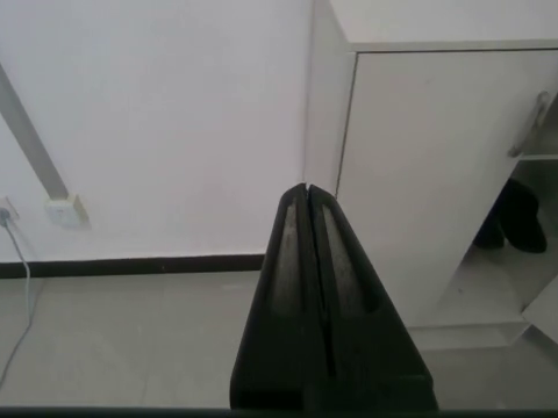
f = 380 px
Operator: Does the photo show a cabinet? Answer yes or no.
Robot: Yes.
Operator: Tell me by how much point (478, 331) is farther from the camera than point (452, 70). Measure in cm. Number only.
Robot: 54
